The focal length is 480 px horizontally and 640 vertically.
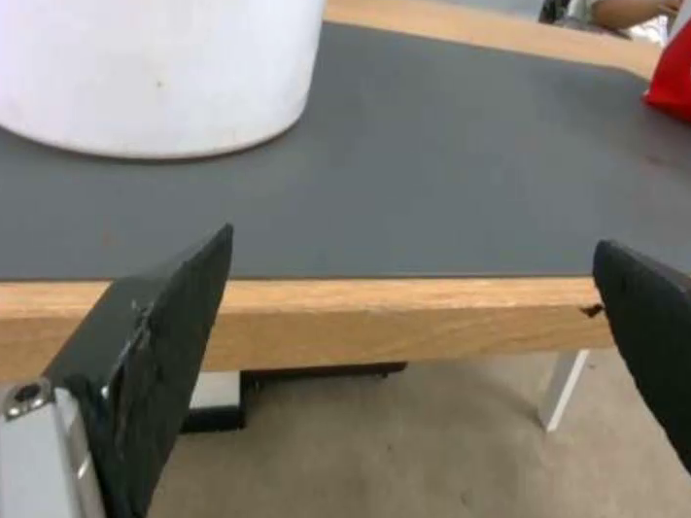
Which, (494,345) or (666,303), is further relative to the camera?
(494,345)

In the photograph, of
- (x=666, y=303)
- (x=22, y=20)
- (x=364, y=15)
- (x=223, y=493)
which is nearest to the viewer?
(x=666, y=303)

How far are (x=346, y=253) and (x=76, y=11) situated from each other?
143mm

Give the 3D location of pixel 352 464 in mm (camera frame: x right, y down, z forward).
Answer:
(17, 369, 1135)

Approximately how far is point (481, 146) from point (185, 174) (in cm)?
21.3

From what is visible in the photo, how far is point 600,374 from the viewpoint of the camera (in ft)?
4.921

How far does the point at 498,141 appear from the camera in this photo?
1.197 feet

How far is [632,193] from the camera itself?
1.106 feet

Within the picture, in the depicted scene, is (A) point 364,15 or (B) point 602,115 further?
(A) point 364,15

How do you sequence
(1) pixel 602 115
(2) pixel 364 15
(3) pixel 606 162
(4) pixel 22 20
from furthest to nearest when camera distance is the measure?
(2) pixel 364 15
(1) pixel 602 115
(3) pixel 606 162
(4) pixel 22 20

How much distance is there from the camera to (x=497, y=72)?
50.2 centimetres

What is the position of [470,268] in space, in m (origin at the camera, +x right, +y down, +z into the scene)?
(0.065, 0.004, 0.243)

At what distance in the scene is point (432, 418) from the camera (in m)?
1.270

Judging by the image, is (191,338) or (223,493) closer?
(191,338)

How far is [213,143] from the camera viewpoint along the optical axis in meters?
0.266

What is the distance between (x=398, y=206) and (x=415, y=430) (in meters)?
1.034

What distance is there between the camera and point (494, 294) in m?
0.235

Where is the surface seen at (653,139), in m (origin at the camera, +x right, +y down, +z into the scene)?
(0.293, -0.085, 0.430)

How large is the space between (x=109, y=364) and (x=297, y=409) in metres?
1.186

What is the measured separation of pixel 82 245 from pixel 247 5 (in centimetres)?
11.2

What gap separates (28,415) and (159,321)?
2.5 cm

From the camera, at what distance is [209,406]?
1.126 meters

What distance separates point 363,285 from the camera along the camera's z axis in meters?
0.225
